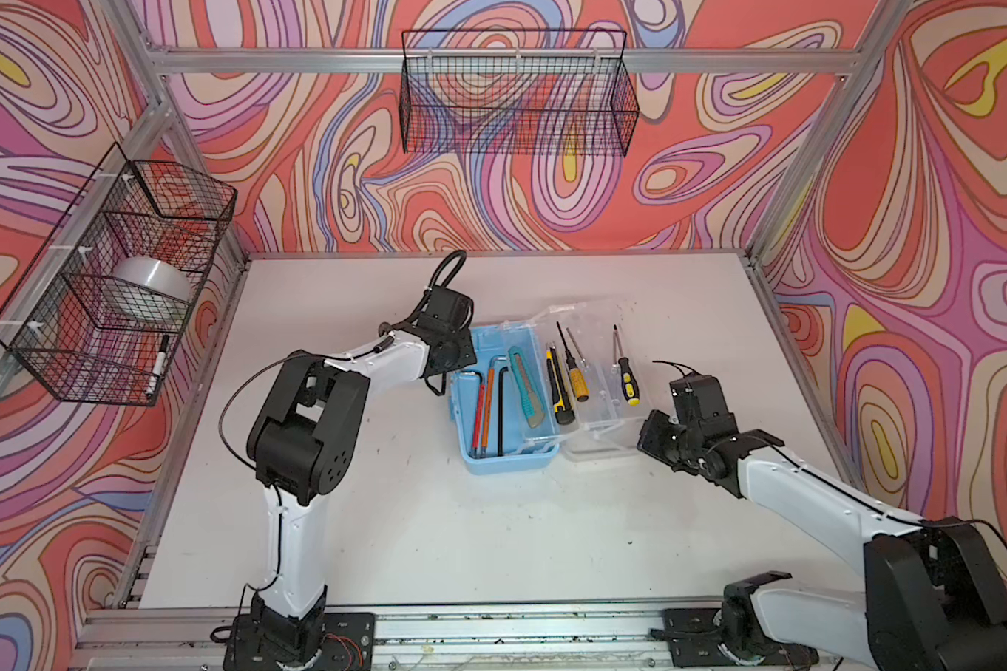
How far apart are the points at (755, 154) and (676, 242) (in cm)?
25.8
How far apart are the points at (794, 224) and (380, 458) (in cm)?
97.7
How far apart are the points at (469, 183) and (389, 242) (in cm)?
24.3
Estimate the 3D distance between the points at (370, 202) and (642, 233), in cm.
62.2
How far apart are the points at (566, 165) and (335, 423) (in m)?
0.780
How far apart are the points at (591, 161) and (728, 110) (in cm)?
26.8
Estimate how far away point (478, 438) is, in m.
0.944
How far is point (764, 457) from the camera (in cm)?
61.0
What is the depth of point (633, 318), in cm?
113.5
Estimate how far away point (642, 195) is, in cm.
117.7
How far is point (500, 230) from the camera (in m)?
1.243
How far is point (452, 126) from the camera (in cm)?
104.4
